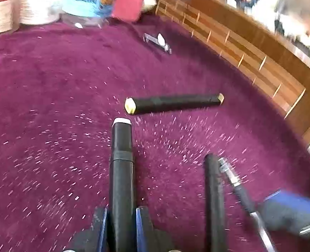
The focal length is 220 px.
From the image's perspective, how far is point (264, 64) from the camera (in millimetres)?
813

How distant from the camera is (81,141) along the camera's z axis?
0.19 metres

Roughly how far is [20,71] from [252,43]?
873 millimetres

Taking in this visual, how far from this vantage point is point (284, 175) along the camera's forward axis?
255 mm

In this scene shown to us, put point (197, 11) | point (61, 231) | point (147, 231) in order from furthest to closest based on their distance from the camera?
point (197, 11) → point (61, 231) → point (147, 231)

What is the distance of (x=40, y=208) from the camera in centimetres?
13.2

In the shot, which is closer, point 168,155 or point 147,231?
point 147,231

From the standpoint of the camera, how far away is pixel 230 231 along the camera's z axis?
172 millimetres

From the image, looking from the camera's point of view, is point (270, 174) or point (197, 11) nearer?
point (270, 174)

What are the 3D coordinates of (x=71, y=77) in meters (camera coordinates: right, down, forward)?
(-0.097, -0.060, 0.247)

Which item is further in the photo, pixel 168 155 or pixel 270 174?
pixel 270 174

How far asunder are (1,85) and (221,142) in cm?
26.2

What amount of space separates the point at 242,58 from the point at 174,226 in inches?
35.19

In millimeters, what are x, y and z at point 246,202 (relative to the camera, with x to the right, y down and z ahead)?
(93, 71, 196)

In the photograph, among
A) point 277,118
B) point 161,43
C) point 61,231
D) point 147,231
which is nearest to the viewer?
point 147,231

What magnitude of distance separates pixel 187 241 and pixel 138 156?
85 mm

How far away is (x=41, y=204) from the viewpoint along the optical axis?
0.441 ft

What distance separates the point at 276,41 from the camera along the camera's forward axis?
736mm

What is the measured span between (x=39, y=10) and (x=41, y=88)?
210 millimetres

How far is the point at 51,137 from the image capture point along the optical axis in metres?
0.18

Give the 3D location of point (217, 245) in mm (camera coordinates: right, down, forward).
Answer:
(52, 89, 148)

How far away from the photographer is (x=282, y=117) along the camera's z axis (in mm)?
278

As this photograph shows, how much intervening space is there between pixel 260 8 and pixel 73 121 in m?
0.93
